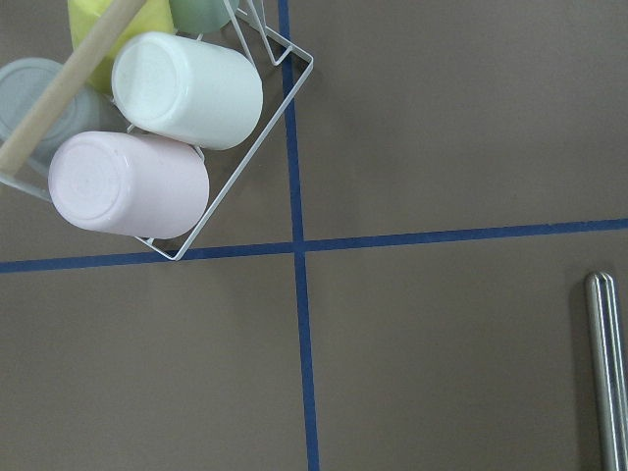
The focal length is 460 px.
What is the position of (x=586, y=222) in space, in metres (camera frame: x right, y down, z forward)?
(0.252, -0.015, 0.423)

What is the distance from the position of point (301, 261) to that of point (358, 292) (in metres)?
0.06

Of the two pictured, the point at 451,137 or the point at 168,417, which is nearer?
the point at 168,417

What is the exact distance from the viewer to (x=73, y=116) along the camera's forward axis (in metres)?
0.28

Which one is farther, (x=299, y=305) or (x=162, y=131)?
(x=299, y=305)

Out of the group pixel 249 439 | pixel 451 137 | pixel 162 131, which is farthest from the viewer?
pixel 451 137

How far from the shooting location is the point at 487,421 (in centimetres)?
40.3

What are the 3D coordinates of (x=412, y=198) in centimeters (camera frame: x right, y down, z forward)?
(9.1, -3.7, 42.4)

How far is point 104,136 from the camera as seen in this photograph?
262mm

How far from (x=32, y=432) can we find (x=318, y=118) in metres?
0.38

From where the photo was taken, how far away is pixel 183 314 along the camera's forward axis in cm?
41.1

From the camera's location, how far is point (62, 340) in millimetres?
408

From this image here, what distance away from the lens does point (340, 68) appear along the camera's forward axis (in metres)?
0.44

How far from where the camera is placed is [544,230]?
0.42 metres

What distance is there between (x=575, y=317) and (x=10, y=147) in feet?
1.49

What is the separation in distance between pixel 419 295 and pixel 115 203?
0.883 ft

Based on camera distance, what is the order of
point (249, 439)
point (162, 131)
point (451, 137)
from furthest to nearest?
point (451, 137) > point (249, 439) > point (162, 131)

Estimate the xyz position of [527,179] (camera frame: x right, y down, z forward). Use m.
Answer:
(0.199, -0.055, 0.426)

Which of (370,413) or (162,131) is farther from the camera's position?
(370,413)

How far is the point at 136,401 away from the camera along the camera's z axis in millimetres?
403

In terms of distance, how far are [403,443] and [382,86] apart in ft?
1.07

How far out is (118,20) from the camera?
26.3 centimetres

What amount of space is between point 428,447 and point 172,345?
244mm
